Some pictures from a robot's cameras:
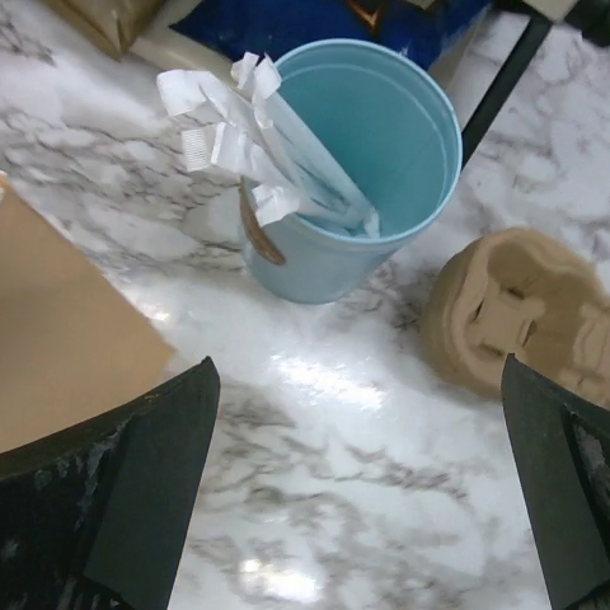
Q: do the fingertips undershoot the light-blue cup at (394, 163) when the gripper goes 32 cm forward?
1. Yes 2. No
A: 2
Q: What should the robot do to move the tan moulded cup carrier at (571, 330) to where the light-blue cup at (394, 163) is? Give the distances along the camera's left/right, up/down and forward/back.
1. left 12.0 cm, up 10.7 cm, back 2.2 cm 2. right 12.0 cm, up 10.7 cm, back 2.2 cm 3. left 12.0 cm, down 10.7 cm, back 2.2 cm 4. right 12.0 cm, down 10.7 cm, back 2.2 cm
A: 1
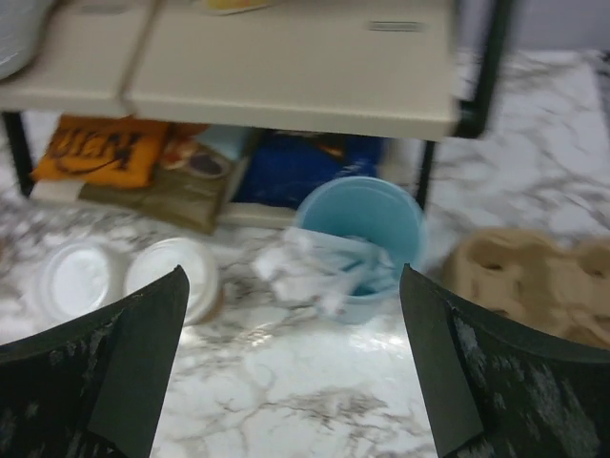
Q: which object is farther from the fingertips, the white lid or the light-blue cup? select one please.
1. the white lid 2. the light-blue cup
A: 1
